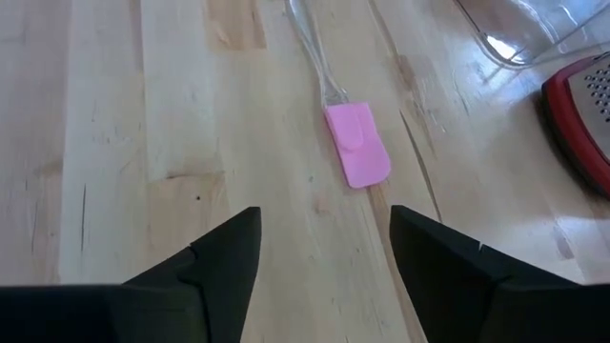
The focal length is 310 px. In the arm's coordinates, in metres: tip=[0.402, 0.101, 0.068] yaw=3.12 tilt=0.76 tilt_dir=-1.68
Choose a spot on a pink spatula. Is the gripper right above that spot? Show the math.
Pink spatula: pixel (363, 153)
Where the gripper would land: (309, 255)
Gap right in the picture ≈ 0.036 m
Gap up in the picture ≈ 0.066 m
Picture right, in the arm's axes = (cos(yaw), sin(yaw)) = (cos(3.12), sin(3.12)) = (-1.000, 0.022)
Picture up, in the arm's axes = (-sin(yaw), cos(yaw)) = (-0.022, -1.000)
Move = gap right · picture right + gap up · picture up = 0.036 · (-1.000, 0.022) + 0.066 · (-0.022, -1.000) = (-0.037, -0.065) m
Target = tip + move = (0.402, 0.101) + (-0.037, -0.065) = (0.365, 0.036) m
Length of the move = √((-0.037)² + (-0.065)²) = 0.075 m
Lined up (within 0.02 m)? 0.075 ≥ 0.02, so no
